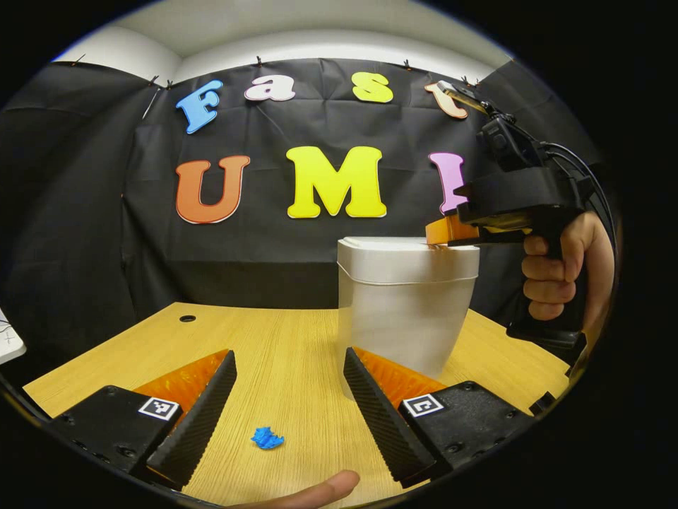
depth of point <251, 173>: 0.679 m
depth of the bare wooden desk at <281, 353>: 0.430 m
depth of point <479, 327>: 0.540 m
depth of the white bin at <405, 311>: 0.261 m
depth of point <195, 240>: 0.653 m
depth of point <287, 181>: 0.705 m
